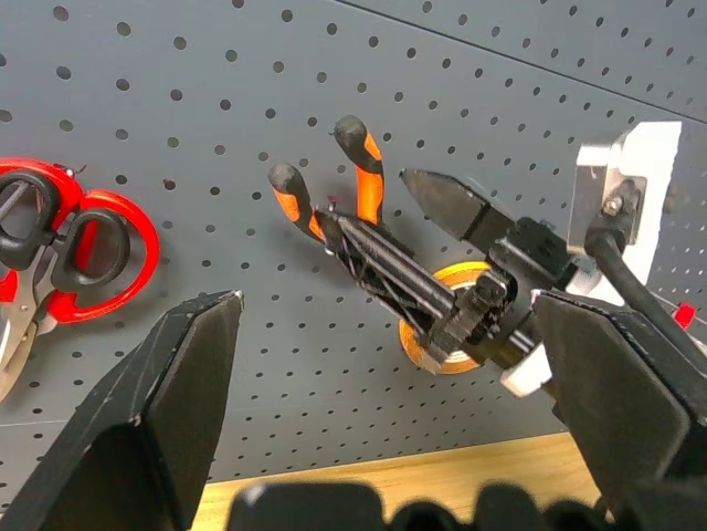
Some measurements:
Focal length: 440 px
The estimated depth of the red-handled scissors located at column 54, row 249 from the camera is 22.4 cm.
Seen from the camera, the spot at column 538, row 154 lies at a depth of 33.1 cm.
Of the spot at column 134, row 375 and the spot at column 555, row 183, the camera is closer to the spot at column 134, row 375.
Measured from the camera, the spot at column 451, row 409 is 46.1 cm away.
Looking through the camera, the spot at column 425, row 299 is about 21.7 cm away.
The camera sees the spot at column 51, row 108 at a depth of 21.2 cm.
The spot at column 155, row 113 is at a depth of 22.8 cm.
